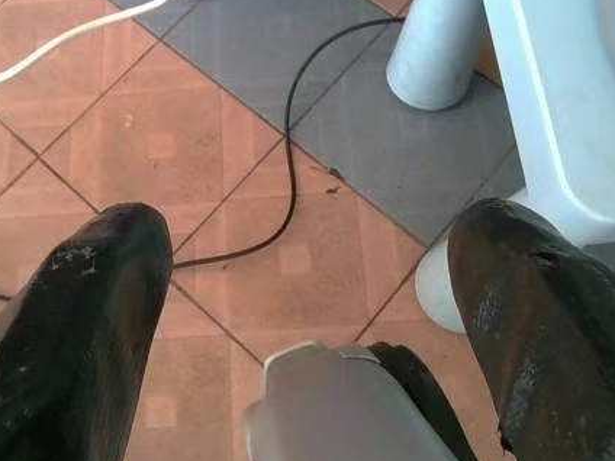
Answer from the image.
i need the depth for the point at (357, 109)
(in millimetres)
About 657 mm
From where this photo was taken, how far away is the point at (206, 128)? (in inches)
About 25.9 in
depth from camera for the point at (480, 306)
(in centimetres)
About 9.3 cm
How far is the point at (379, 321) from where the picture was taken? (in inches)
About 23.5 in
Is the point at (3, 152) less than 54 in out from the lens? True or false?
True
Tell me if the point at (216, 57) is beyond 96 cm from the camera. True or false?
False
